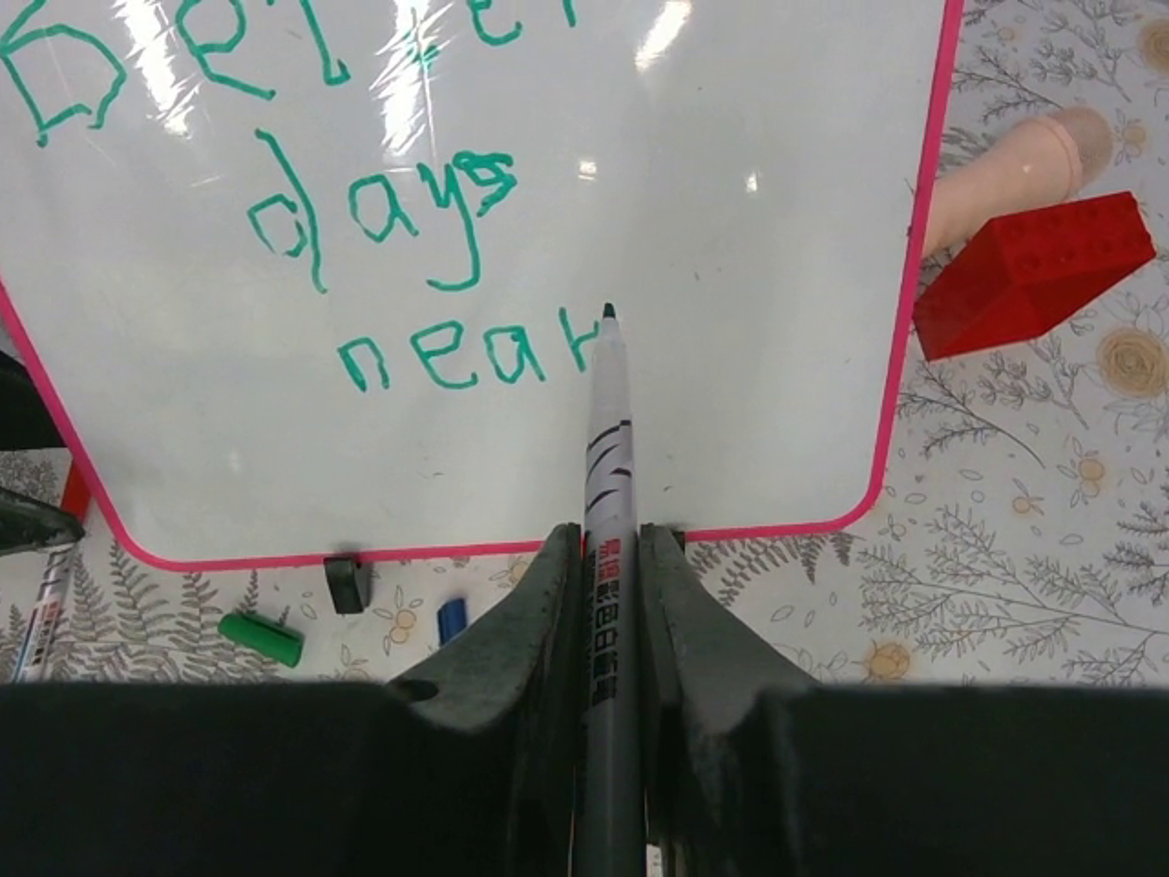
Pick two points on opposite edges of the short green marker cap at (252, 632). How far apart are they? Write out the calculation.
Actual size ≈ 4.1 cm
Edge pixels: (222, 620), (300, 652)
Apparent size = √((300 - 222)² + (652 - 620)²) = 84 px
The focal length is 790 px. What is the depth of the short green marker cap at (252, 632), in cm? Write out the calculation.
Depth = focal length × actual size / apparent size = 790 × 4.1 / 84 = 38.6 cm
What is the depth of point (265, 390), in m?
0.32
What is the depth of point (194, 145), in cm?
26.7
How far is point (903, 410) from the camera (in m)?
0.41
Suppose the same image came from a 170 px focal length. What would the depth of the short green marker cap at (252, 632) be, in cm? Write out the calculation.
Depth = focal length × actual size / apparent size = 170 × 4.1 / 84 = 8.3 cm
